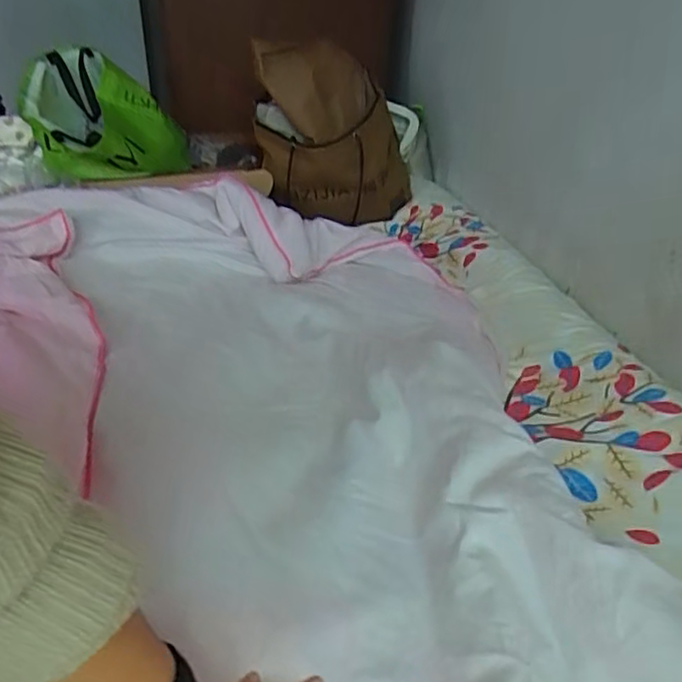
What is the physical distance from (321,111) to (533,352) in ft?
2.236

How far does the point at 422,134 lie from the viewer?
1460mm

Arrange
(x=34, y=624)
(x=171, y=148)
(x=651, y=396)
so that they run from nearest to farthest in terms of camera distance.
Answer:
(x=34, y=624)
(x=651, y=396)
(x=171, y=148)

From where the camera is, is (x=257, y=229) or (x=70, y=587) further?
(x=257, y=229)

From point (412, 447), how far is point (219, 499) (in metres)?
0.223

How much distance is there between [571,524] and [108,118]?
1.239m

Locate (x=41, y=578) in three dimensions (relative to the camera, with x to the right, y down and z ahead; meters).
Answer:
(-0.135, 0.107, 0.283)

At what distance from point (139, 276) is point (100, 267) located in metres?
0.065

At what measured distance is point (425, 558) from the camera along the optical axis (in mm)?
594

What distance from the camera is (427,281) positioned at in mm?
1100

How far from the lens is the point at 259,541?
25.06 inches

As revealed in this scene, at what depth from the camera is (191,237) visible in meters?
1.180

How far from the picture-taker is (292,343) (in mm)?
942

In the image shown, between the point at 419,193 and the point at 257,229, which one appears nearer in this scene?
the point at 257,229

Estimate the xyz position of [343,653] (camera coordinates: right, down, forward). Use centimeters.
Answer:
(0.2, 26.6, 53.3)

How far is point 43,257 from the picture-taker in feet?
3.615

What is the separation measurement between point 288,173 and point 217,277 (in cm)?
28.5

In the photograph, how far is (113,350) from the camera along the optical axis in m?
0.922

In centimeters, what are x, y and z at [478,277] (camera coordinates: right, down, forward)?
(23.3, -10.7, 105.8)

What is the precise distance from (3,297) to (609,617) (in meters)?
0.945

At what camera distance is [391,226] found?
130.6 centimetres

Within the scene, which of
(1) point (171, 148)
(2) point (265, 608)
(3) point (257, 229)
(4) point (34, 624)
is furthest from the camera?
(1) point (171, 148)

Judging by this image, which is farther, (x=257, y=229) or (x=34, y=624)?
(x=257, y=229)
